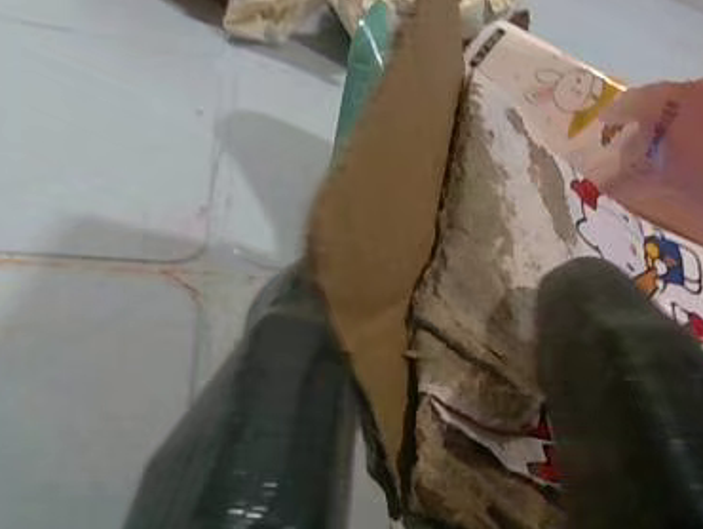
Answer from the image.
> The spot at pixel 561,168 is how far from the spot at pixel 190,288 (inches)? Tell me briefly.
Close to 3.2 inches.
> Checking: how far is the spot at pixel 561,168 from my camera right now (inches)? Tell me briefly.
Close to 6.5 inches.
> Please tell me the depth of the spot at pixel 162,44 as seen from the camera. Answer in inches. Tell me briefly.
It's 9.8 inches away.
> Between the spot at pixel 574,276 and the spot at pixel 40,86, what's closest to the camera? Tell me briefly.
The spot at pixel 574,276.
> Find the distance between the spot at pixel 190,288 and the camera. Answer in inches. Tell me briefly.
Maybe 6.3 inches.
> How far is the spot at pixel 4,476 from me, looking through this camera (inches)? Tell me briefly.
It's 4.5 inches away.
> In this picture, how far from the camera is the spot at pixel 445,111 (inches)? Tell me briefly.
4.5 inches from the camera.
